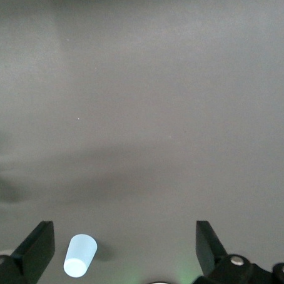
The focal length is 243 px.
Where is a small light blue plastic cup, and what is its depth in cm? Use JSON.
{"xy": [80, 256], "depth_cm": 59.2}
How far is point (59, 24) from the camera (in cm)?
50.8
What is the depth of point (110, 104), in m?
0.55
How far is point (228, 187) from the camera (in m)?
0.60
